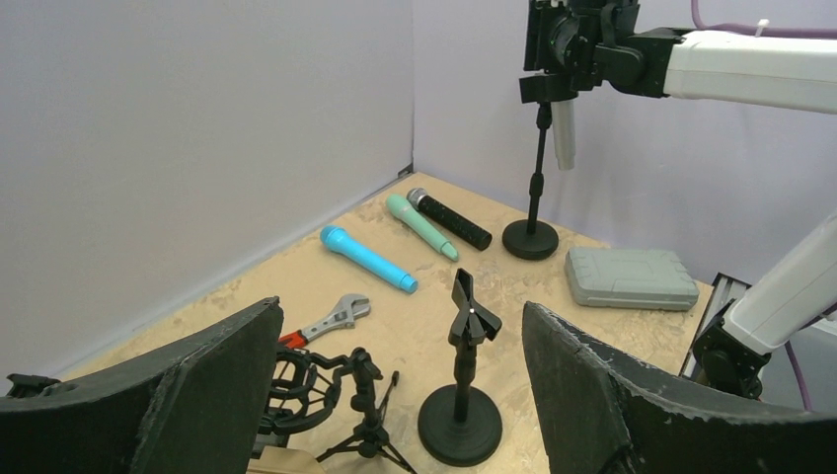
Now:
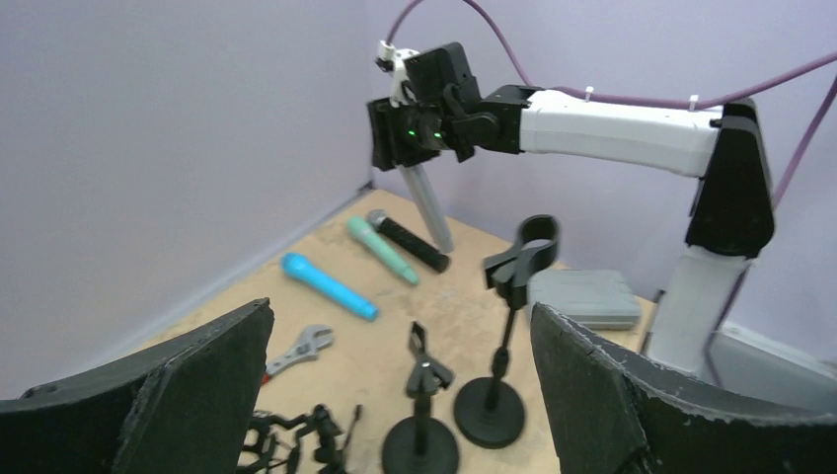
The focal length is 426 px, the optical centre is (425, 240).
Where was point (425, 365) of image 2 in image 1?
[471, 312]
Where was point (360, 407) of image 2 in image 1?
[397, 374]
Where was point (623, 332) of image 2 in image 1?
[678, 313]
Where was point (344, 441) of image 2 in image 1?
[382, 402]
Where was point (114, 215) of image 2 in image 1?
[164, 174]
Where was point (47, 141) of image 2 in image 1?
[107, 94]
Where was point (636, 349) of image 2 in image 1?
[693, 330]
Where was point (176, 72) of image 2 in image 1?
[227, 35]
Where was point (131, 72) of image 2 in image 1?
[186, 32]
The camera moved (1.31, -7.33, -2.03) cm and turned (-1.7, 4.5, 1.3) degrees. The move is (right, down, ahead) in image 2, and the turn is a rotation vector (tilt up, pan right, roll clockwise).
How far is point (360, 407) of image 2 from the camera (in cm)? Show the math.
In image 1: (397, 374)
Lens distortion: small
Corrected for the turn = (397, 374) rotated by (1.7, -4.5, -1.3) degrees = (366, 362)
Disparity in y = 362 − 407 = -45 px
Pixels from centre = 362 − 240 = 122 px
Depth = (focal length × move down − pixels from centre × move ahead) ÷ disparity = (426 × (-7.33) − 122 × (-2.03)) ÷ (-45) = (-3122.58 − (-247.66)) ÷ (-45) = -2874.92 ÷ (-45) = 63.9 cm
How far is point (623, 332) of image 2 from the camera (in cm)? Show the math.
In image 1: (678, 313)
Lens distortion: small
Corrected for the turn = (678, 313) rotated by (1.7, -4.5, -1.3) degrees = (635, 292)
Disparity in y = 292 − 332 = -40 px
Pixels from centre = 292 − 240 = 52 px
Depth = (focal length × move down − pixels from centre × move ahead) ÷ disparity = (426 × (-7.33) − 52 × (-2.03)) ÷ (-40) = (-3122.58 − (-105.56)) ÷ (-40) = -3017.02 ÷ (-40) = 75.4 cm
